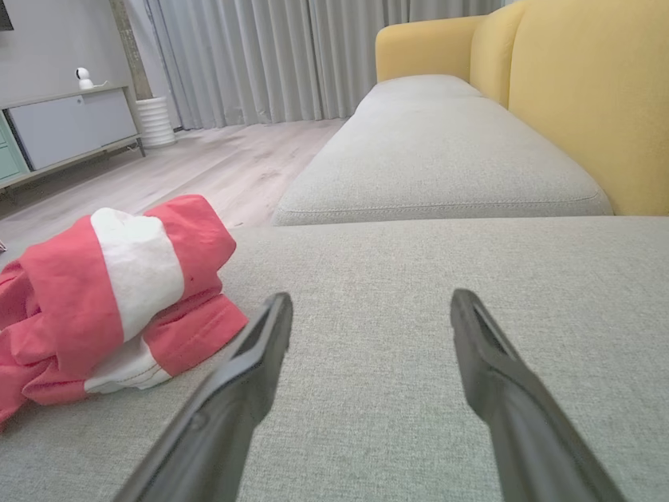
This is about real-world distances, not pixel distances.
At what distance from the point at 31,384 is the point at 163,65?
165.35 inches

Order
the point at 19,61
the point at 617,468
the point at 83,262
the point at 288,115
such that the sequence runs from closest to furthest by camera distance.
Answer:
the point at 617,468
the point at 83,262
the point at 19,61
the point at 288,115

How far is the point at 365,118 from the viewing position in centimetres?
124.7

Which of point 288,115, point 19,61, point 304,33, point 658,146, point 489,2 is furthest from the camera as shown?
point 288,115

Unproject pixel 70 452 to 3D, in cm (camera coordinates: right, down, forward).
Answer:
(-14.2, 10.8, 21.3)

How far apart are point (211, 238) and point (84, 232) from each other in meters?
0.07

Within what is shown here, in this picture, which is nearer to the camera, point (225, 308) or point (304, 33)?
point (225, 308)

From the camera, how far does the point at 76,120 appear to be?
2.44 metres

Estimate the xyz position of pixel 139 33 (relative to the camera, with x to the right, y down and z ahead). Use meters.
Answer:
(-1.606, -1.796, 3.433)

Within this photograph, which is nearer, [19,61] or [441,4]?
[19,61]

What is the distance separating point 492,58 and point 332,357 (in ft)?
5.81

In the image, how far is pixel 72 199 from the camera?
87.41 inches

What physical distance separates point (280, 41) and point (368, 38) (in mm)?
771

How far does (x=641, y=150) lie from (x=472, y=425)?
55.1 centimetres

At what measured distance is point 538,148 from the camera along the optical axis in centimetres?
72.7

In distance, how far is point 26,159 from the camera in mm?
2144

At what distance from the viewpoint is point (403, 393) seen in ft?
0.69

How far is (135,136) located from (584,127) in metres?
2.96

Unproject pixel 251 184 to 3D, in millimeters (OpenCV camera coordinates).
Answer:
(-414, -331, 2040)

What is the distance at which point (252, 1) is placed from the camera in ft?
11.27

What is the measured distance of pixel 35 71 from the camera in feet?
8.42

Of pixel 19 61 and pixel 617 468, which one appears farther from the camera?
pixel 19 61

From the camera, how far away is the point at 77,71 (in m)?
2.68
